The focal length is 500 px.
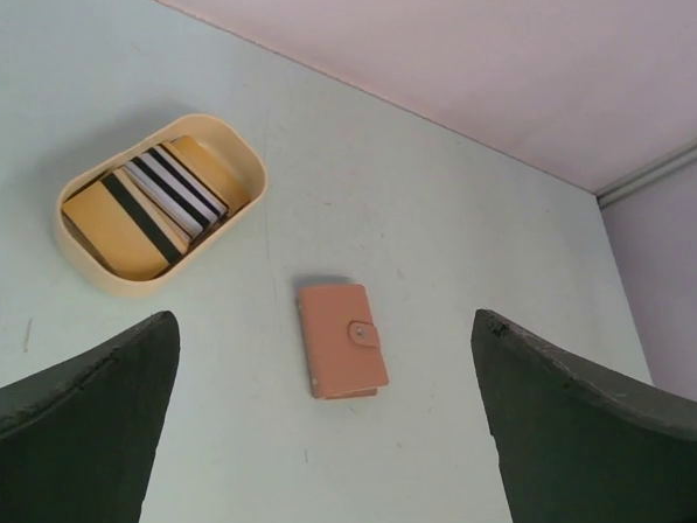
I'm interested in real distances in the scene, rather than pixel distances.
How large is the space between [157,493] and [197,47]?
1.489ft

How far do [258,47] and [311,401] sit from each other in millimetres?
424

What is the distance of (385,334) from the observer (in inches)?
21.19

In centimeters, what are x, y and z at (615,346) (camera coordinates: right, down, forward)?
(41.5, 13.2, 79.2)

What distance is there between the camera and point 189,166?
1.486 ft

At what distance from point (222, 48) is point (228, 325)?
33.2 cm

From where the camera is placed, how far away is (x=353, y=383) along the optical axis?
462 mm

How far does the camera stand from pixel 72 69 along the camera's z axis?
1.489 feet

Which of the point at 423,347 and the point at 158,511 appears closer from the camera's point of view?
the point at 158,511

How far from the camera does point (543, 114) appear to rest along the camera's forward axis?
0.755 meters

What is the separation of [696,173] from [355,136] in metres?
0.627

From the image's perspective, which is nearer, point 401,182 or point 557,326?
point 401,182

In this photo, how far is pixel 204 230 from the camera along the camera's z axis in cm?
42.7

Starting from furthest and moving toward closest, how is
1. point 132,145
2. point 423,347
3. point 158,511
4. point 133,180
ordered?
point 423,347, point 132,145, point 133,180, point 158,511

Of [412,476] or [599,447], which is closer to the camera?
[599,447]

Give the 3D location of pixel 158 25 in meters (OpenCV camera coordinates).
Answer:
(-0.206, -0.256, 0.532)

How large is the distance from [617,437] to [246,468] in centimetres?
37.5

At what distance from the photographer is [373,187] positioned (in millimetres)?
621

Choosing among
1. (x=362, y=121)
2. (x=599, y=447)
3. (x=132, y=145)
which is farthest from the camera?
(x=362, y=121)

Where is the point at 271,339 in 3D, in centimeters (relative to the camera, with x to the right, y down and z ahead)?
(-7.1, 7.1, 45.9)

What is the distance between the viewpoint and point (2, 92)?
40.8 centimetres

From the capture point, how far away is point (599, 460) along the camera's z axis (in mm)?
80

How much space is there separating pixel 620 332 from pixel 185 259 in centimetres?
71.3
